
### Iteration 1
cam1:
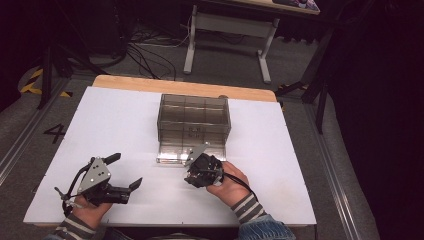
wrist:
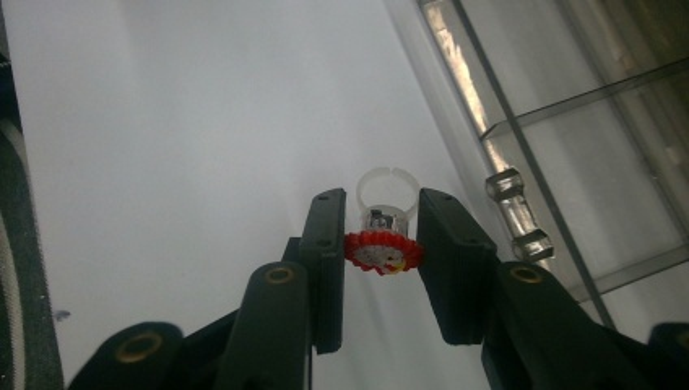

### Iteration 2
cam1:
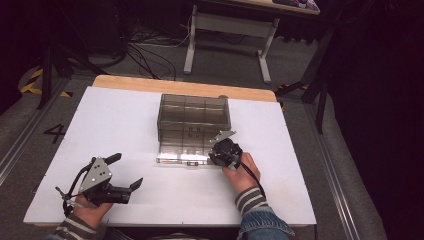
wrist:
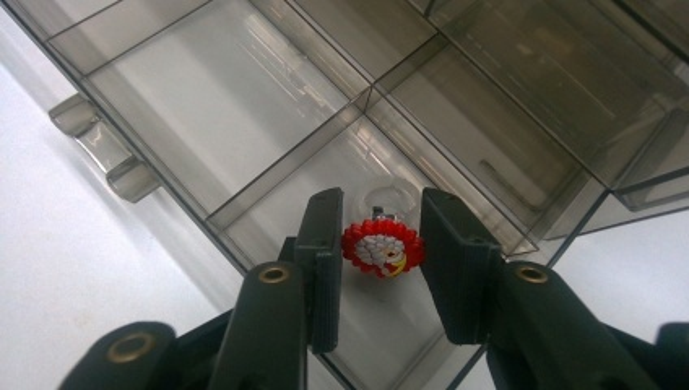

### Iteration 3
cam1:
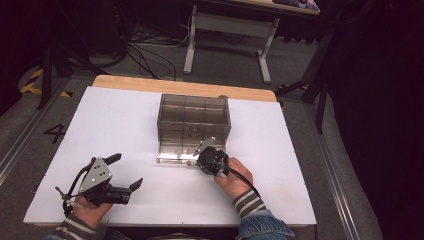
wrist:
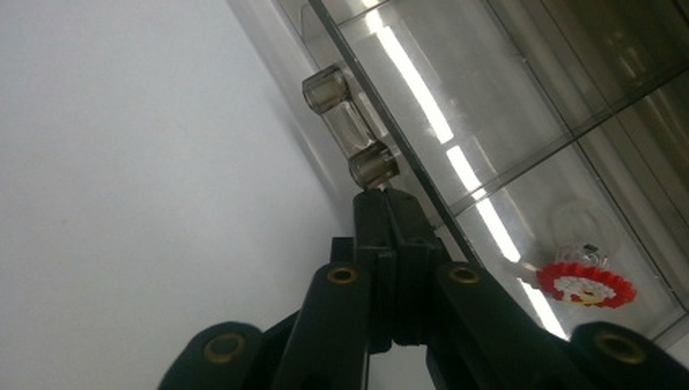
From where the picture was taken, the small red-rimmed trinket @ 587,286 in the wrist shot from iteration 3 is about 10 cm away.
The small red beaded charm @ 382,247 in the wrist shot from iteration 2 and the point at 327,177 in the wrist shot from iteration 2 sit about 5 cm from each other.
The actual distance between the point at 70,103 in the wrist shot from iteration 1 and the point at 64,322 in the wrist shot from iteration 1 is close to 9 cm.
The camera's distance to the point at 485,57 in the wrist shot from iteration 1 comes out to 17 cm.
